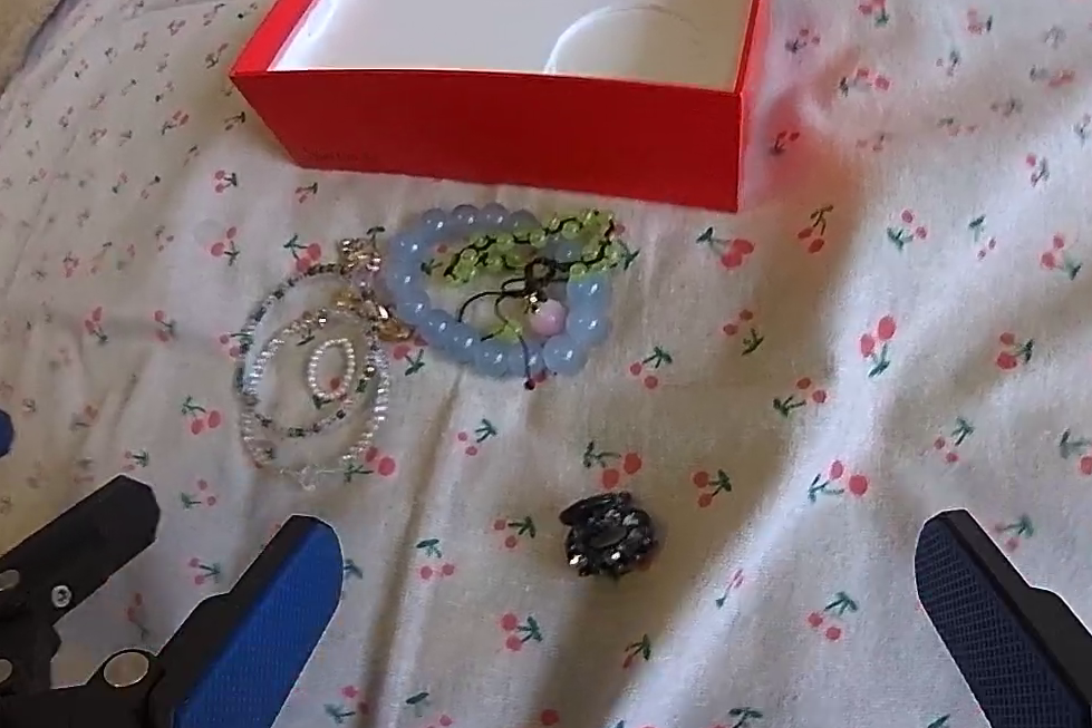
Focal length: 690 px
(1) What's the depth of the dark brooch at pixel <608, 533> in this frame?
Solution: 17 centimeters.
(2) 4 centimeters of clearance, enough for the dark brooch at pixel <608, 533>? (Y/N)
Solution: Y.
